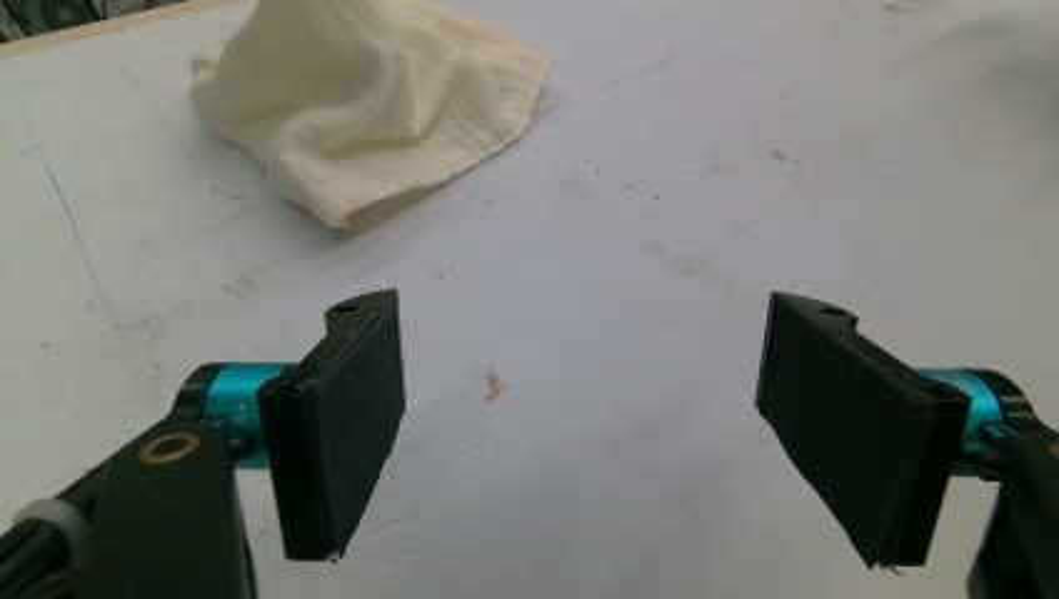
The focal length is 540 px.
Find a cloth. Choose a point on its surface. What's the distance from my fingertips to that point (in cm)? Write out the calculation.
Where the fingertips would meet: at (576, 335), depth ≈ 11.4 cm
Cloth: at (375, 106), depth ≈ 22.1 cm
Forward = object depth - fingertip depth = 22.1 - 11.4 = 10.7 cm
Right of the fingertips ≈ -7.3 cm
Down from the fingertips ≈ -8.7 cm
Total distance = √(forward² + right² + down²) = √(10.7² + (-7.3)² + (-8.7)²) = 15.6 cm
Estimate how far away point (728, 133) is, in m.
0.283
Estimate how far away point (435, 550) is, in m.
0.148
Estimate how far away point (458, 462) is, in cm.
16.4
